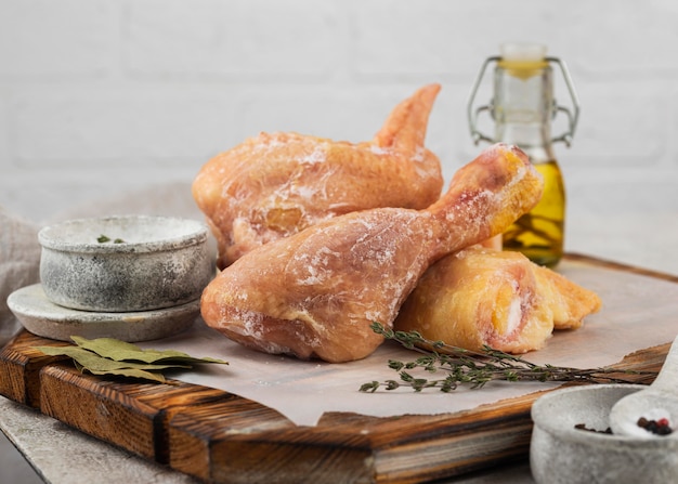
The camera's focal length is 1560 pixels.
How wide is the glass oil bottle at pixel (x=533, y=136), so I know how far to open the claw? Give it in centimetres. No need to be exact.
Answer: It's about 5 centimetres across.
Let me know the length of the raw chicken piece at pixel (x=361, y=264). Give it in centimetres. No need to be exact.
Answer: I'd guess 15 centimetres.
The raw chicken piece at pixel (x=361, y=264) and the glass oil bottle at pixel (x=533, y=136): which one is nearer to the camera?
Answer: That's the raw chicken piece.
What's the biggest dimension of the stone bowl at pixel (x=125, y=263)? Give it in centimetres. No need to be exact.
Answer: Looks like 8 centimetres.
